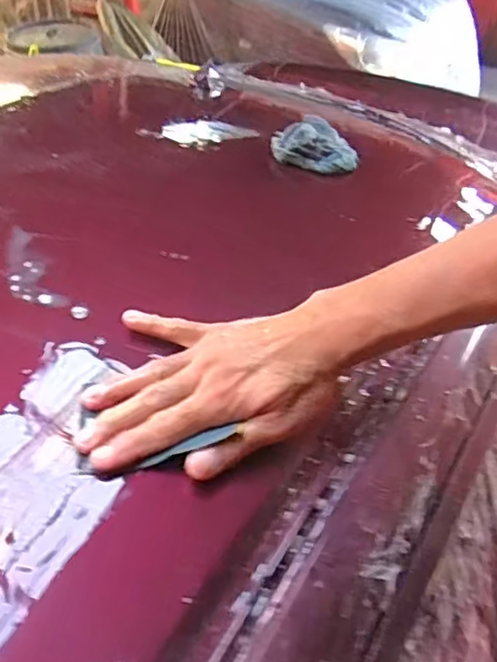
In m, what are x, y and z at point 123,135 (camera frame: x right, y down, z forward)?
(-0.178, -0.278, 0.829)

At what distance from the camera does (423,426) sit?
482 mm

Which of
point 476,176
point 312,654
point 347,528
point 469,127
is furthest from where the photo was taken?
point 469,127

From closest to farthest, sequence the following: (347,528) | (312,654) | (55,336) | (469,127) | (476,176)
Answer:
(312,654) < (347,528) < (55,336) < (476,176) < (469,127)

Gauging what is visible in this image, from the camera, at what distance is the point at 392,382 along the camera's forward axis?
51.7 centimetres

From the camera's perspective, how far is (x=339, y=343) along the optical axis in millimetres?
429

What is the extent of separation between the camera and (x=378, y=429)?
475 millimetres

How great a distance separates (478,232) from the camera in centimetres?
41.5

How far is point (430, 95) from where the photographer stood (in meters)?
1.78

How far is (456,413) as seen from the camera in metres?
0.52

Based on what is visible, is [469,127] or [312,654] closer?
[312,654]

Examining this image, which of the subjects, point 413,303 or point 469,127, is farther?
point 469,127

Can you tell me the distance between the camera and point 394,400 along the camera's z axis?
50.4 cm

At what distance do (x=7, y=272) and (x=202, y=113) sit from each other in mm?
565

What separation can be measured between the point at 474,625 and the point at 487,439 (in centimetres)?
15.5

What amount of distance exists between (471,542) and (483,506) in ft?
0.11

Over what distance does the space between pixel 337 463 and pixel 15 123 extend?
60.9 cm

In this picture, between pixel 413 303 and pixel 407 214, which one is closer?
pixel 413 303

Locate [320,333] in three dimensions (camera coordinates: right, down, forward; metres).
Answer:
(0.052, 0.001, 0.434)

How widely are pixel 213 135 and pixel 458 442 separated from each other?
0.94 m

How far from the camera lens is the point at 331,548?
0.40m

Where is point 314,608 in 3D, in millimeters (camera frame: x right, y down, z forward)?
(40, 167, 379)

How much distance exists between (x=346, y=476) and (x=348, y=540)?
5.5cm
